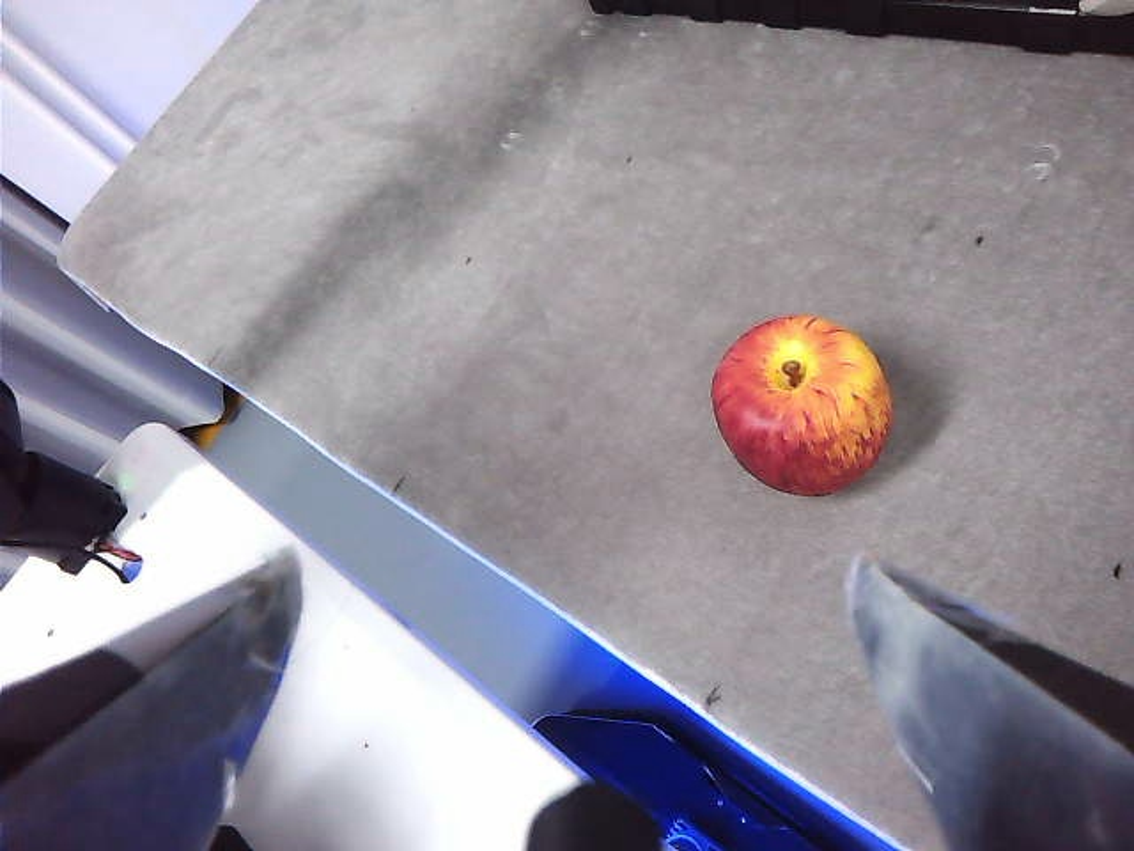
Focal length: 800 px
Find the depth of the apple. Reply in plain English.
The camera is separated from the apple by 31.0 cm.
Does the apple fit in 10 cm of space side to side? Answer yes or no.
yes
